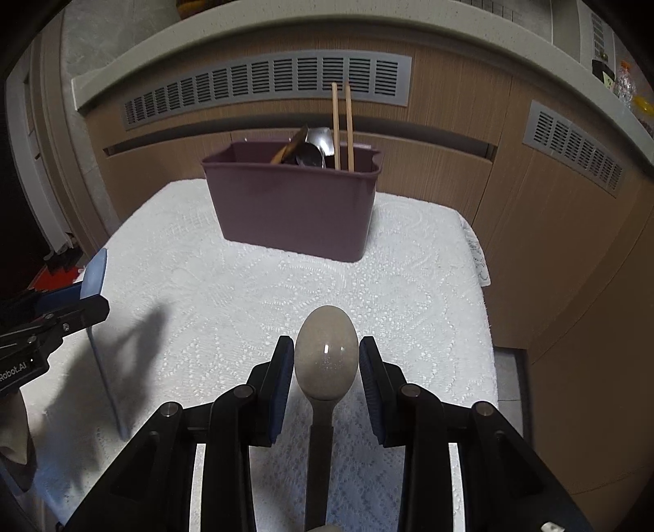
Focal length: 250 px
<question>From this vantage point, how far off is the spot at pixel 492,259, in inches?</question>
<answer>16.6</answer>
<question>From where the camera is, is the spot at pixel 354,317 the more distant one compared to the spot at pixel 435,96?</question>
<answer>No.</answer>
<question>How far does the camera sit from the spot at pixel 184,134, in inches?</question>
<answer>14.9</answer>
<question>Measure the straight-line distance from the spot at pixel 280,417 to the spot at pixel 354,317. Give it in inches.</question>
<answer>5.9</answer>
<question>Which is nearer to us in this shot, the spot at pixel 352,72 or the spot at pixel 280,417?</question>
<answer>spot at pixel 280,417</answer>
